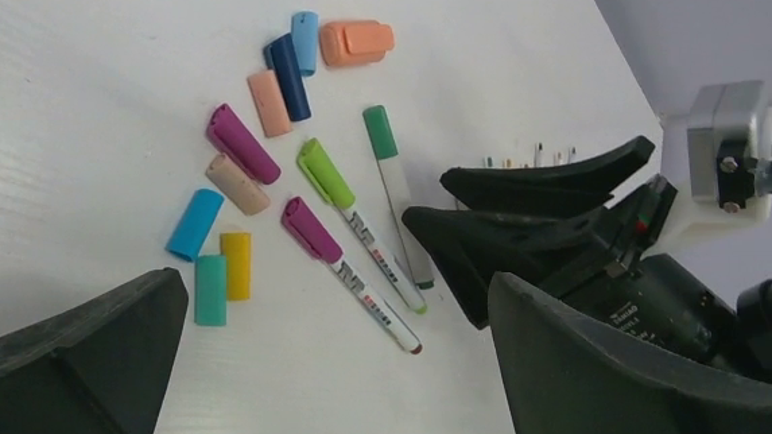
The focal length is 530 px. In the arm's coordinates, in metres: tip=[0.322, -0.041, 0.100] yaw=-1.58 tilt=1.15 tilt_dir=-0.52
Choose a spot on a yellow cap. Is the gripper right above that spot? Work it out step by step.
Yellow cap: at (235, 244)
Going straight down, the gripper lands at: (165, 265)
Gap right in the image ~ 0.028 m
Gap up in the image ~ 0.008 m
Image right, in the arm's axes = (cos(yaw), sin(yaw)) = (cos(-1.58), sin(-1.58)) = (-0.009, -1.000)
Image up, in the arm's axes = (-sin(yaw), cos(yaw)) = (1.000, -0.009)
Move = gap right * image right + gap up * image up = 0.028 * (-0.009, -1.000) + 0.008 * (1.000, -0.009) = (0.008, -0.028) m
New position = tip + move = (0.322, -0.041) + (0.008, -0.028) = (0.330, -0.069) m
Length of the move = sqrt(0.008**2 + (-0.028)**2) = 0.029 m
Lined up (within 0.02 m)? 0.029 >= 0.02, so no
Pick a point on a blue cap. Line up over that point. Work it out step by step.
Blue cap: at (200, 216)
Going straight down, the gripper lands at: (165, 265)
Gap right in the image ~ 0.011 m
Gap up in the image ~ 0.020 m
Image right, in the arm's axes = (cos(yaw), sin(yaw)) = (cos(-1.58), sin(-1.58)) = (-0.009, -1.000)
Image up, in the arm's axes = (-sin(yaw), cos(yaw)) = (1.000, -0.009)
Move = gap right * image right + gap up * image up = 0.011 * (-0.009, -1.000) + 0.020 * (1.000, -0.009) = (0.020, -0.011) m
New position = tip + move = (0.322, -0.041) + (0.020, -0.011) = (0.342, -0.052) m
Length of the move = sqrt(0.020**2 + (-0.011)**2) = 0.023 m
Lined up to begin with (within 0.02 m)? 0.023 >= 0.02, so no
